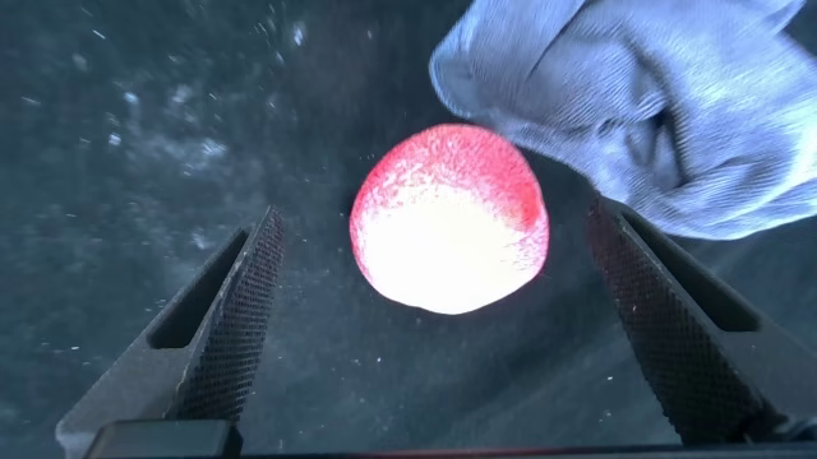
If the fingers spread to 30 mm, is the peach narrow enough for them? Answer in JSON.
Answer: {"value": false}
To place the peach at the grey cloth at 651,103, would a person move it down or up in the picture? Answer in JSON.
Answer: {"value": "up"}
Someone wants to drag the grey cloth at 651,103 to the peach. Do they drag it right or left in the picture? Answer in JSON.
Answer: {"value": "left"}
